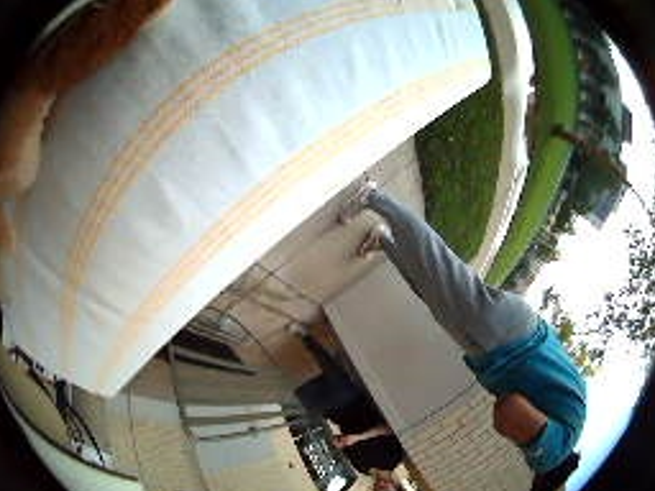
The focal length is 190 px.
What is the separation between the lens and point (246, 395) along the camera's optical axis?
396 millimetres

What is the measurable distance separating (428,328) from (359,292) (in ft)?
2.024

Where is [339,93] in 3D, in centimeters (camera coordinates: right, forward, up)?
(0.7, 8.6, 8.2)

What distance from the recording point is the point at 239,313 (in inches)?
49.42

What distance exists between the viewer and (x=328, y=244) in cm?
125.7

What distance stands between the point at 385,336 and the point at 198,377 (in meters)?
1.276

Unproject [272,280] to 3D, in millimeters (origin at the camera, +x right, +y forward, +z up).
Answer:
(-356, 1215, -227)

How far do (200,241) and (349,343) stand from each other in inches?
60.19

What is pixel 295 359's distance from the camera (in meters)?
2.208

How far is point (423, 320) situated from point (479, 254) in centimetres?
306.3

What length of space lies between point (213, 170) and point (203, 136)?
17mm

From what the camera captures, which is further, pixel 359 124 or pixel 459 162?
pixel 459 162

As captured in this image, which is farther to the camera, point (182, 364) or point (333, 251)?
point (333, 251)

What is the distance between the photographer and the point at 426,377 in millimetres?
1022

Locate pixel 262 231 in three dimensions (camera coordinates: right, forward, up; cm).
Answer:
(-4.1, 11.8, 0.9)

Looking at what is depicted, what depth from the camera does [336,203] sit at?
3.565 ft

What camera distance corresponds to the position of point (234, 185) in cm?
9.3

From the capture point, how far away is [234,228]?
108 mm

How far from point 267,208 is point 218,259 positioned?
47 mm

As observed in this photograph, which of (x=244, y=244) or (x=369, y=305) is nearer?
(x=244, y=244)

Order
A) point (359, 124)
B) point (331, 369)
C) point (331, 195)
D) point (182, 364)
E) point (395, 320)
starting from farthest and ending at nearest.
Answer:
point (331, 369) → point (395, 320) → point (182, 364) → point (331, 195) → point (359, 124)

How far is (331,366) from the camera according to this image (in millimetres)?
1489

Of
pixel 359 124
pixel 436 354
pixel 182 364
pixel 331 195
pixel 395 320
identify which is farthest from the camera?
pixel 395 320
